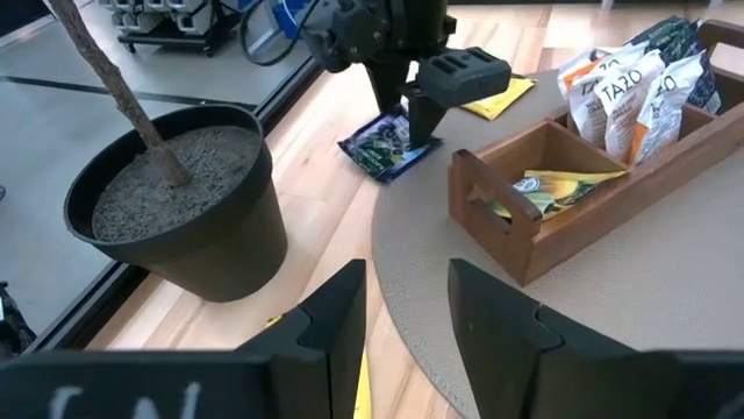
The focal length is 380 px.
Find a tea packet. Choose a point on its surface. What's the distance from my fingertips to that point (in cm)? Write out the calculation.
Where the fingertips would meet: at (410, 278), depth ≈ 11.0 cm
Tea packet: at (659, 116), depth ≈ 22.4 cm
Forward = object depth - fingertip depth = 22.4 - 11.0 = 11.4 cm
Right of the fingertips ≈ 16.1 cm
Down from the fingertips ≈ -7.7 cm
Distance = √(forward² + right² + down²) = √(11.4² + 16.1² + (-7.7)²) = 21.2 cm
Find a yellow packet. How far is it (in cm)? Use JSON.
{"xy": [553, 190], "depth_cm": 22.1}
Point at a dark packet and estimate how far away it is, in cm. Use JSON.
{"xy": [378, 146], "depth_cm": 34.6}
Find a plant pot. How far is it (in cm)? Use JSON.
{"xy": [217, 255], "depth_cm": 21.9}
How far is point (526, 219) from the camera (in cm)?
20.0
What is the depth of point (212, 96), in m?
2.29
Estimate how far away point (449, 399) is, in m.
0.20
